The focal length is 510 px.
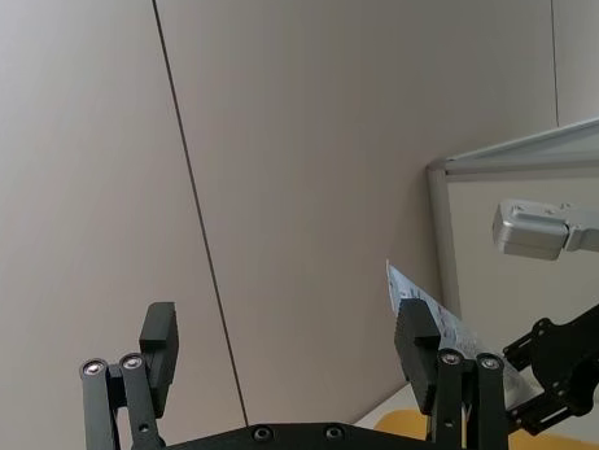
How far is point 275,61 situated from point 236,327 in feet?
0.895

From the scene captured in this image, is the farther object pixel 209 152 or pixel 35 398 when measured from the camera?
pixel 209 152

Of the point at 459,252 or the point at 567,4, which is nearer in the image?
the point at 459,252

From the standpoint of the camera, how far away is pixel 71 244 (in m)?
0.409

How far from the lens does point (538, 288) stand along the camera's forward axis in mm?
620

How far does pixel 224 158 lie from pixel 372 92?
0.699 feet

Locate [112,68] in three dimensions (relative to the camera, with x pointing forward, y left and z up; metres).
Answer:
(0.413, 0.153, 0.128)

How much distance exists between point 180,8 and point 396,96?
0.290 meters

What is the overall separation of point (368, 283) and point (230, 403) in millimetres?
228

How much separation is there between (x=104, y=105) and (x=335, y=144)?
26.0cm

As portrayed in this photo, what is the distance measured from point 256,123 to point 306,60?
0.301 feet

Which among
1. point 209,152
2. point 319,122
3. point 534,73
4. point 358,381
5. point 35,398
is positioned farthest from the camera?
point 534,73

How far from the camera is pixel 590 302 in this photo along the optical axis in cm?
58.2

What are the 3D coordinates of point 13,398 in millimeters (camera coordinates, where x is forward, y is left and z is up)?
(398, 237, -144)

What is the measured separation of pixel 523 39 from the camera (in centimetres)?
79.4

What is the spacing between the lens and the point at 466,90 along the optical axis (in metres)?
0.720

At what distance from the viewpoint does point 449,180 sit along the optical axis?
0.669 meters

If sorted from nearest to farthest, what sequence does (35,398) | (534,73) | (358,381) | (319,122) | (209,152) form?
(35,398) < (209,152) < (319,122) < (358,381) < (534,73)

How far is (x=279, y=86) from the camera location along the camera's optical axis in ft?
1.713

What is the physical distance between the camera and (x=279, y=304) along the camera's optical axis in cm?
56.1

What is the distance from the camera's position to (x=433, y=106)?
26.81 inches

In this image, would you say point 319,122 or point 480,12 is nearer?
point 319,122

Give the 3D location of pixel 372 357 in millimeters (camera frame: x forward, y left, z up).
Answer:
(671, -96, -175)
